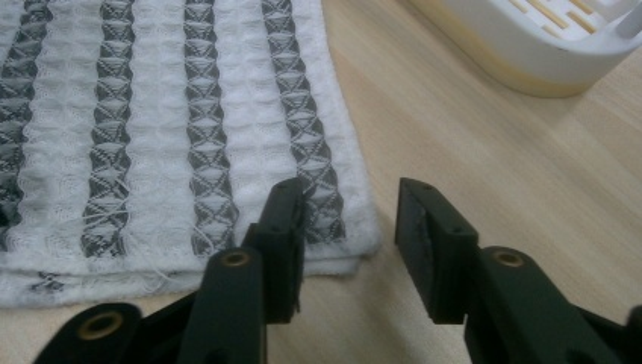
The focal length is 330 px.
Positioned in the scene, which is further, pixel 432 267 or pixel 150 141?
pixel 150 141

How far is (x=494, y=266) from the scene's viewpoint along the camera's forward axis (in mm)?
61

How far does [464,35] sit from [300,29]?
7.1cm

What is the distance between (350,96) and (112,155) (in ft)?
0.305

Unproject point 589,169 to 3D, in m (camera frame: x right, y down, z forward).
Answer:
(0.106, -0.005, 0.128)

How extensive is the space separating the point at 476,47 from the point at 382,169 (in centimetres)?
6.8

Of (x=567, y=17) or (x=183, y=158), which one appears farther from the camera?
(x=567, y=17)

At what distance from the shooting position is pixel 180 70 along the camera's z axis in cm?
13.5

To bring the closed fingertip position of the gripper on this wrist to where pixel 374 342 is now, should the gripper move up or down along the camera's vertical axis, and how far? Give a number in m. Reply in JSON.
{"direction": "down", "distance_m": 0.042}

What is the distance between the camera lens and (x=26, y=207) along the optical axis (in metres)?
0.107

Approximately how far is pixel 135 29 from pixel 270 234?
0.127 meters

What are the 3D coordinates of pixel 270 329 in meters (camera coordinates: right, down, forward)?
(-0.015, 0.045, 0.099)

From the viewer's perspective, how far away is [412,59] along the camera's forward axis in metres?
0.146

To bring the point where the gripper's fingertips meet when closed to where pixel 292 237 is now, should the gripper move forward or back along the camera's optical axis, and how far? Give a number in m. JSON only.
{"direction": "back", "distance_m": 0.038}

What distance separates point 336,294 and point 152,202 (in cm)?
7.0

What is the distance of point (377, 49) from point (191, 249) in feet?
0.373

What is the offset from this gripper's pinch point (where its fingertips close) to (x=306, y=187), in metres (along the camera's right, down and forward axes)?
(-0.014, -0.005, 0.005)

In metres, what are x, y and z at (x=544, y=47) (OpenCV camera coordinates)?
(0.084, -0.051, 0.123)

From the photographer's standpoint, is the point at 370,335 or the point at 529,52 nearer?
the point at 370,335

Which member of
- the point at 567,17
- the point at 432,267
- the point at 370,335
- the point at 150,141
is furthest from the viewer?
the point at 567,17

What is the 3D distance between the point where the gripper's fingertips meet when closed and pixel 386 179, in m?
0.020

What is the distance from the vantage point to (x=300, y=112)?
0.427 ft

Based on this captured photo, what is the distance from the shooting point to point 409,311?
4.07 inches

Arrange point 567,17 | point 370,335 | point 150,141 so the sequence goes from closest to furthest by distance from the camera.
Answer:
point 370,335
point 150,141
point 567,17

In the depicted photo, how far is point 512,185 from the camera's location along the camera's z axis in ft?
0.405

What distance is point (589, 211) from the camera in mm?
121

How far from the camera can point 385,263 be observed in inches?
4.31
